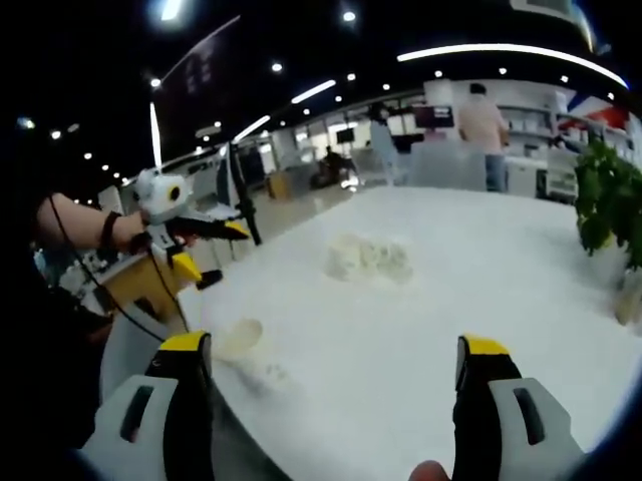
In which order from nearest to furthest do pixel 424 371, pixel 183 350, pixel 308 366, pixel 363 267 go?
pixel 183 350 → pixel 424 371 → pixel 308 366 → pixel 363 267

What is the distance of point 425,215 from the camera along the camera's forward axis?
712 millimetres

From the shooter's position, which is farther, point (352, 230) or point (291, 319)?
point (352, 230)

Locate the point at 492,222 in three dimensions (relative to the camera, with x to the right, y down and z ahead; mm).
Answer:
(526, -70, 555)

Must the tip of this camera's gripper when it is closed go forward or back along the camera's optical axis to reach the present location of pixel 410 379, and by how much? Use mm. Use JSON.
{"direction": "forward", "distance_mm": 97}

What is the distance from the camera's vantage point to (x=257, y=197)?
6.104 meters

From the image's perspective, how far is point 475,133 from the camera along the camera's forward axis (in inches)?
64.34

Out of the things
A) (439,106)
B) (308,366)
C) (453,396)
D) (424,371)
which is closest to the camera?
(453,396)

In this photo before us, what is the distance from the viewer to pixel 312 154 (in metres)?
5.687

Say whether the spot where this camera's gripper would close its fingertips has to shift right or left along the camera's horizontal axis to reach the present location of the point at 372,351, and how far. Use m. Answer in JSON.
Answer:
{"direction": "right", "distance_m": 0.049}

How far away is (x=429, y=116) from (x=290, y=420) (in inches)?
128.27

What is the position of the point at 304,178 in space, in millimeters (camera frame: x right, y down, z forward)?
(-723, -1735, 5445)

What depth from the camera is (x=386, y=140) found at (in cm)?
251.9

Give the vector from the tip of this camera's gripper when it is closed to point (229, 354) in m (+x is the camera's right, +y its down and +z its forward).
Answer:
(-0.134, 0.077, 0.082)

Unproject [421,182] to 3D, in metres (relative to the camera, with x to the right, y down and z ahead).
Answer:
(0.506, -0.346, 1.092)

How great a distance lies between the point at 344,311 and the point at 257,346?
199mm

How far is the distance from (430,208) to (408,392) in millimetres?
709

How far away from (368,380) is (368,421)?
0.206 feet

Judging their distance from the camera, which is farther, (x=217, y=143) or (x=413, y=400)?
(x=217, y=143)

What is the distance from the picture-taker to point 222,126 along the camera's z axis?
466.4 cm

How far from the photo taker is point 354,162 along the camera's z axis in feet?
7.418

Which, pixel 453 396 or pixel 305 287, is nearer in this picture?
pixel 453 396

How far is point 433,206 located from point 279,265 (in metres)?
0.629

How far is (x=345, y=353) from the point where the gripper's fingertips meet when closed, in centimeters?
19.8

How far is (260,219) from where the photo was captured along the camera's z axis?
4205mm

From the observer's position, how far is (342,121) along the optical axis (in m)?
5.302

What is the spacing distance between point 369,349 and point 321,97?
6409mm
